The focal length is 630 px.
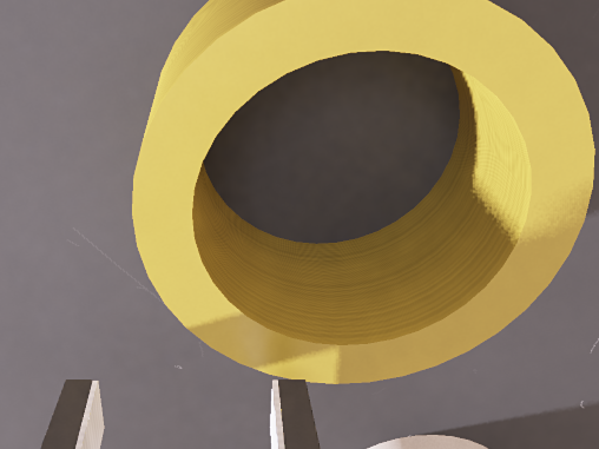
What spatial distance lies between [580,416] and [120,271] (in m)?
0.18

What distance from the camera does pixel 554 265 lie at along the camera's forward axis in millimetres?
158

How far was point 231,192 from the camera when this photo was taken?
0.19 metres

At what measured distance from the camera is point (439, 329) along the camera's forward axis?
0.17 meters

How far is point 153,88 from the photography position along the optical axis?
0.17 meters

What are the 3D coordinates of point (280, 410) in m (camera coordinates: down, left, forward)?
(0.043, 0.005, 0.149)

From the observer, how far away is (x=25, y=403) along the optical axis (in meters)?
0.23

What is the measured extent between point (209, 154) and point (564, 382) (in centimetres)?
16.0

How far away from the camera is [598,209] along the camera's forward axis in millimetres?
210

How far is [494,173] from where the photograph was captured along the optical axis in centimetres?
16.6

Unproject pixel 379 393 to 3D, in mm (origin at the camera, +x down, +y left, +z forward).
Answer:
(63, -29, 243)

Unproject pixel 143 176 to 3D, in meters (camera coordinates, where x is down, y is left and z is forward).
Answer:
(-0.011, 0.034, 0.134)

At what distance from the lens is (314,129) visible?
7.29 inches

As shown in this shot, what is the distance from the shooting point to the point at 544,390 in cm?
25.0
